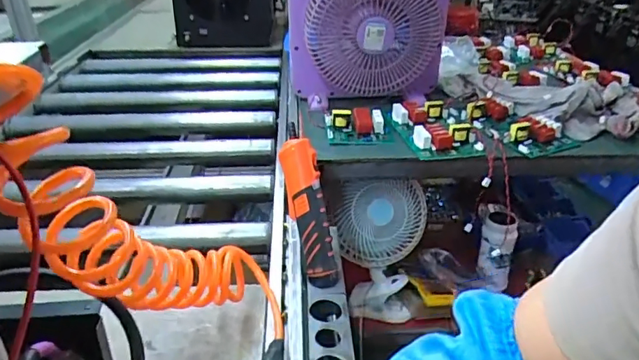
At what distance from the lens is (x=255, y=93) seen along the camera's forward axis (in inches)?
46.96

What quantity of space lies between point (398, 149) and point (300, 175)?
10.00 inches

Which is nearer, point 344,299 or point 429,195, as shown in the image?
point 344,299

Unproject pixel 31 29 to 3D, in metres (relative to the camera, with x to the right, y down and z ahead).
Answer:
(-0.680, -0.353, 1.187)

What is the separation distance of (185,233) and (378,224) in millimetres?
398

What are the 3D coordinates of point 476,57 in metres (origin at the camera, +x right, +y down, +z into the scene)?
(0.403, -0.313, 1.294)

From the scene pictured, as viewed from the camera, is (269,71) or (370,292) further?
(269,71)

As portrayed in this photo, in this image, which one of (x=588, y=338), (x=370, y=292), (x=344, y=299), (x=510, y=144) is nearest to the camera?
(x=588, y=338)

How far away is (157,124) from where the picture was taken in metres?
1.057

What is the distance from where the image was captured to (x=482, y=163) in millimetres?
864

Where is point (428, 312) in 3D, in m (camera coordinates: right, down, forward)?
(0.228, 0.277, 1.058)

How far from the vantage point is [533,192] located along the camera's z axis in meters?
1.314

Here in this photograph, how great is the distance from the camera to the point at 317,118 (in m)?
0.955

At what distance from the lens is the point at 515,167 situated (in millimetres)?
866

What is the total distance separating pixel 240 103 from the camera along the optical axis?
1.170 meters

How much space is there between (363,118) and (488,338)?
59.3cm

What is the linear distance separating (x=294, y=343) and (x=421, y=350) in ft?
0.666

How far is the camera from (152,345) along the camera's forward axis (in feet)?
1.748

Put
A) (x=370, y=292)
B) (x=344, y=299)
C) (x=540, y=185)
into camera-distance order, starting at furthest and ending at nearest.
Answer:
(x=540, y=185) > (x=370, y=292) > (x=344, y=299)

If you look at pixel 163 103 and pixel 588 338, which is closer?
pixel 588 338

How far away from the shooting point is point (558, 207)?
1333mm

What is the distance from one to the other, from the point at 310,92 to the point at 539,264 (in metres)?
0.673

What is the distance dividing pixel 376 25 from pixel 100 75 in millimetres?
694
